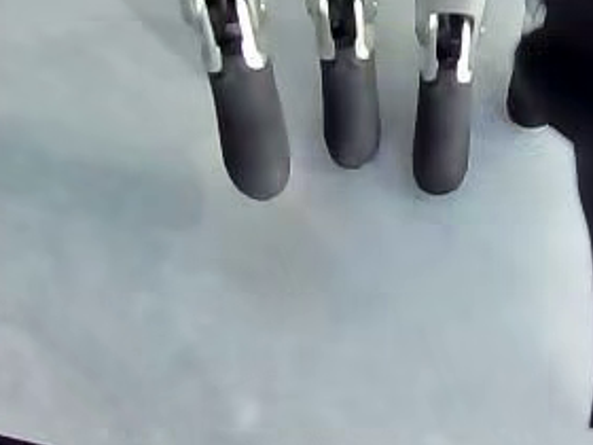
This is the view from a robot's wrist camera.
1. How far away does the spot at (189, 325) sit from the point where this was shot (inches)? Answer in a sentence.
Relative to the camera, the spot at (189, 325) sits at a depth of 6.1 inches.
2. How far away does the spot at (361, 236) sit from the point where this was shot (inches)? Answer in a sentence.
Relative to the camera, the spot at (361, 236) sits at a depth of 5.7 inches.
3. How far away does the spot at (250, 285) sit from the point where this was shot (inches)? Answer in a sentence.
Relative to the camera, the spot at (250, 285) sits at a depth of 5.9 inches.
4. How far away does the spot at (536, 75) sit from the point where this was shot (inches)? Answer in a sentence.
Relative to the camera, the spot at (536, 75) sits at a depth of 2.6 inches.
